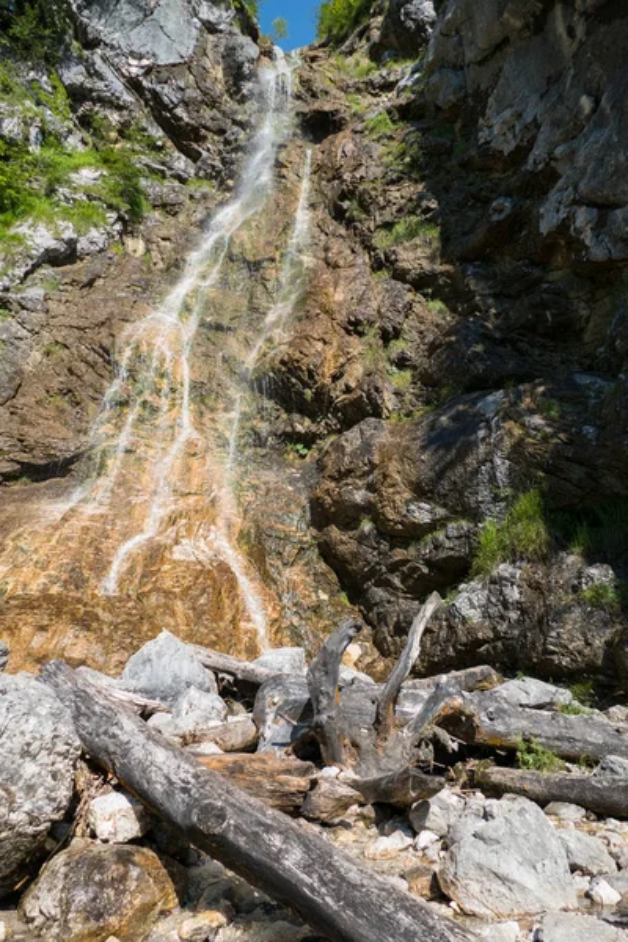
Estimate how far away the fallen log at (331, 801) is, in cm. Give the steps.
Endpoints: (341, 781), (308, 820)
Actual span ≈ 30.4 cm
Apparent span = sqrt((341 - 308)^2 + (820 - 781)^2) = 51 px
Focal length ≈ 590 px
Distance = focal length * actual span / apparent span = 590 * 30.4 / 51 = 351.7 cm
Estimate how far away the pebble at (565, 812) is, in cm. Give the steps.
Endpoints: (544, 807), (586, 816)
Actual span ≈ 26.1 cm
Apparent span = sqrt((586 - 544)^2 + (816 - 807)^2) = 43 px
Distance = focal length * actual span / apparent span = 590 * 26.1 / 43 = 358.1 cm
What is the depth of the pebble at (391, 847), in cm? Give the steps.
Endpoints: (363, 854), (413, 838)
Actual span ≈ 28.9 cm
Apparent span = sqrt((413 - 363)^2 + (854 - 838)^2) = 52 px
Distance = focal length * actual span / apparent span = 590 * 28.9 / 52 = 327.9 cm
